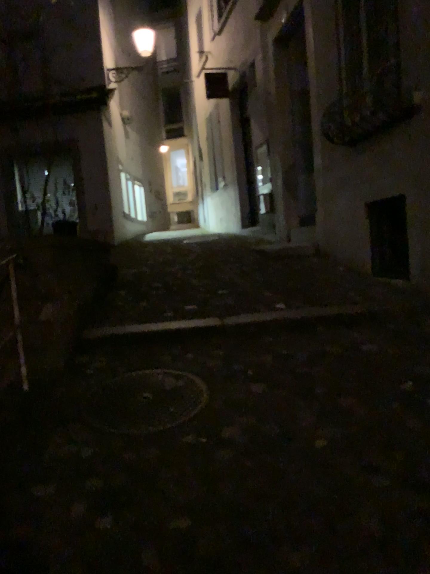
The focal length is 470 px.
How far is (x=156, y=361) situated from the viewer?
3049 mm

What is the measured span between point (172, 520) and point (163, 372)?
124 centimetres

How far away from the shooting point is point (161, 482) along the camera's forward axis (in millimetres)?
1903

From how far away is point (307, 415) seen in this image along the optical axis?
7.78 ft

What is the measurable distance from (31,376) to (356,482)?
1902mm

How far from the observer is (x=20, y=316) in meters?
2.86

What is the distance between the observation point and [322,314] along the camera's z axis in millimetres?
3646

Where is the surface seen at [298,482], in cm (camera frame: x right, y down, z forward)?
(34, 81, 188)

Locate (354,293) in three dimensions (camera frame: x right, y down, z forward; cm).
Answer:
(123, 11, 410)

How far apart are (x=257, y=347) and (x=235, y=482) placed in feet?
4.45

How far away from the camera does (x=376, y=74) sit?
3799mm

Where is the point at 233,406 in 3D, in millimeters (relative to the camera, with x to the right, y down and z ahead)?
(100, 661, 2471)

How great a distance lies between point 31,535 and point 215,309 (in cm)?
244

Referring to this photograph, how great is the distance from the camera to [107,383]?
2787 mm

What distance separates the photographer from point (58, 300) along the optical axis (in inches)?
117

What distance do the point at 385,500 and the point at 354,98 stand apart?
323cm

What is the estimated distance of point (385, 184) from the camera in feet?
14.0
